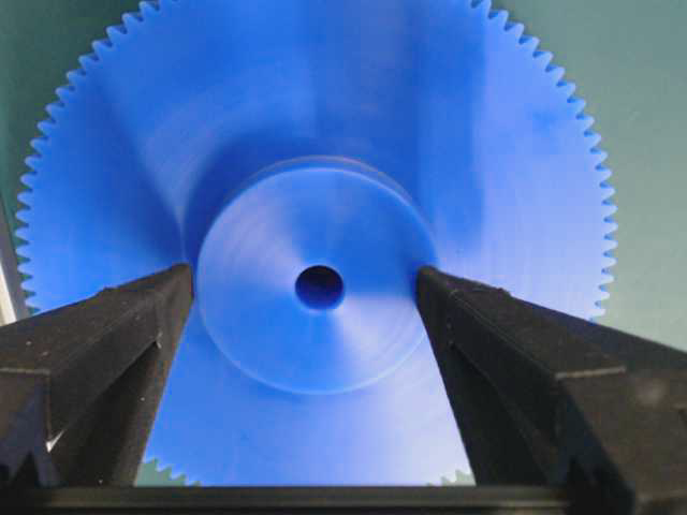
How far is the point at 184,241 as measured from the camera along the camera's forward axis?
0.600 ft

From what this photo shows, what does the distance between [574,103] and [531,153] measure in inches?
0.64

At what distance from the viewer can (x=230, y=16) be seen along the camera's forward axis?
0.164 m

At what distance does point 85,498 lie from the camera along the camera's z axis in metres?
0.084

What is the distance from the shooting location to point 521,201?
7.13 inches

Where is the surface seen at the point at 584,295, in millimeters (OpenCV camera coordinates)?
(71, 12, 191)

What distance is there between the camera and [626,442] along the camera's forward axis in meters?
0.085

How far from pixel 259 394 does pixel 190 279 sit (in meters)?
0.053

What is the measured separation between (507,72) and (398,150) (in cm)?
3.3

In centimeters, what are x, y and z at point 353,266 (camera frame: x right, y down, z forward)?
(0.6, 0.4, 17.8)

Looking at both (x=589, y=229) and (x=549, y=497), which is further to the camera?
(x=589, y=229)

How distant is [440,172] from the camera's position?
178mm

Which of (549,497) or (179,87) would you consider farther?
(179,87)

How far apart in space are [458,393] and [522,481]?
2.7cm

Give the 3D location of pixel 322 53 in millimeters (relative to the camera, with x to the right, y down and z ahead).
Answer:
(-2, -49, 167)

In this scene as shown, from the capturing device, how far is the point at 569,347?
10.6 cm

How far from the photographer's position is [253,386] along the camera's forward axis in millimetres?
198

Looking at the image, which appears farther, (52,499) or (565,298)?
(565,298)

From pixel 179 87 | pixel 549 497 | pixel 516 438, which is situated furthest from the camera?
pixel 179 87

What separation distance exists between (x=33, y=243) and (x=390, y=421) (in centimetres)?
11.2

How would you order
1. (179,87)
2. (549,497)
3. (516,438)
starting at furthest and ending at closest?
(179,87), (516,438), (549,497)

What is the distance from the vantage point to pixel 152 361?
140mm

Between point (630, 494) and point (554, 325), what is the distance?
0.140 ft
